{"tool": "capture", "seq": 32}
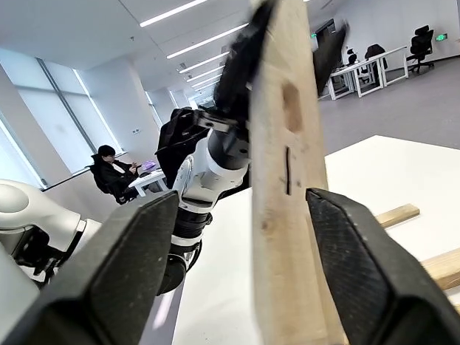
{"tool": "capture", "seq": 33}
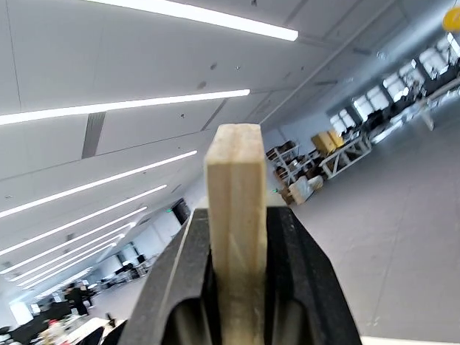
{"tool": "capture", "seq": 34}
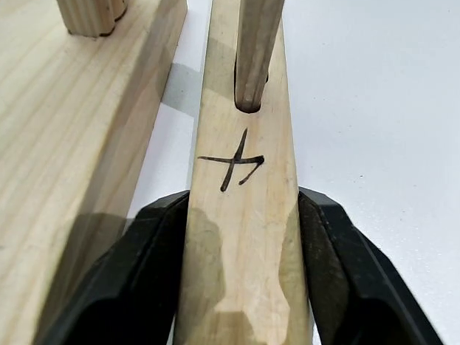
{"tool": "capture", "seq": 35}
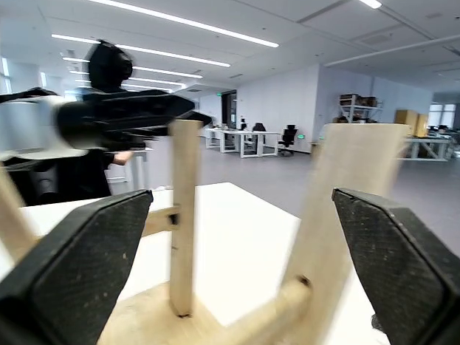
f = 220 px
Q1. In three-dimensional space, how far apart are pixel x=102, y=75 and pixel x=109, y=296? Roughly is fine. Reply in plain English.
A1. approx 252 mm

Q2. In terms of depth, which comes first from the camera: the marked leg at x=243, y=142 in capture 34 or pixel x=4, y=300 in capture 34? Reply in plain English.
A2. Pixel x=4, y=300 in capture 34 is in front.

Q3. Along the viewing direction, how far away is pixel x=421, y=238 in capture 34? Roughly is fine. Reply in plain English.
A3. It's roughly 101 mm from the lens.

